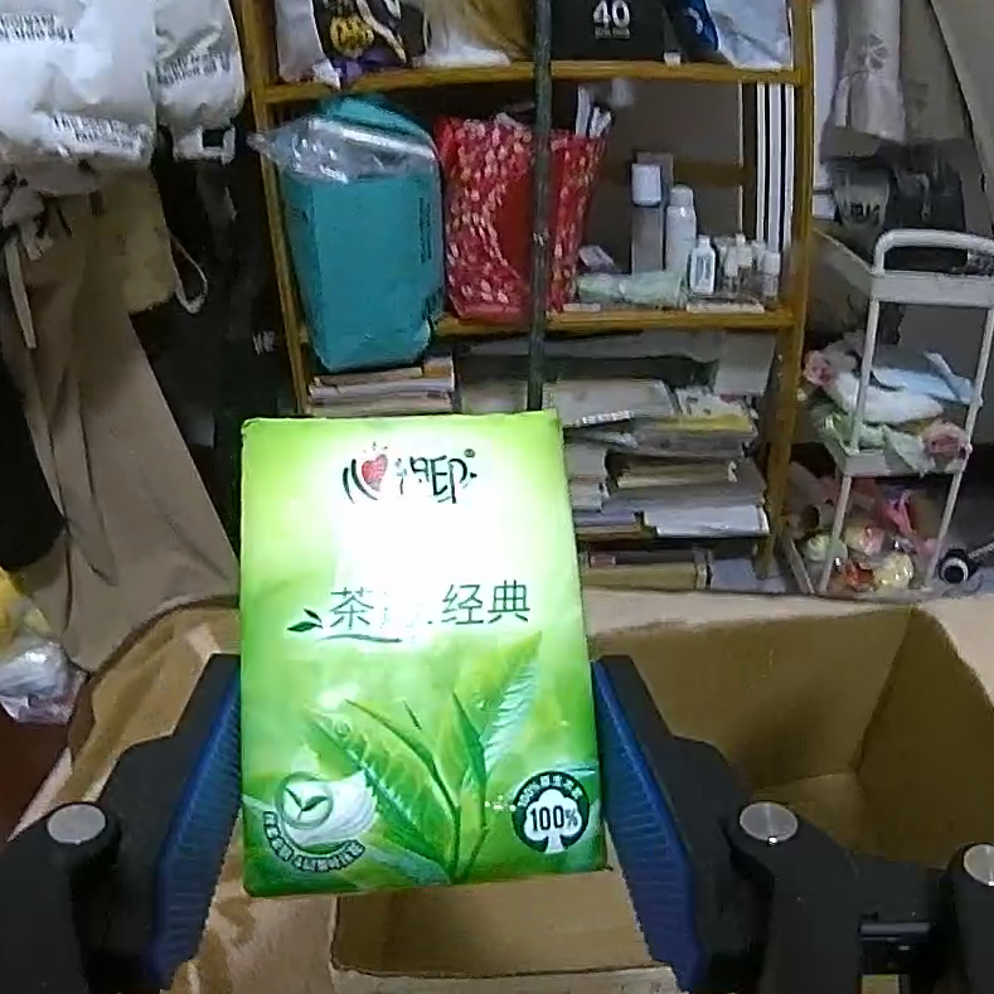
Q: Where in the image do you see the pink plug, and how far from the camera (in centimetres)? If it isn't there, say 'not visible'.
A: not visible
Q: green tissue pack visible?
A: yes
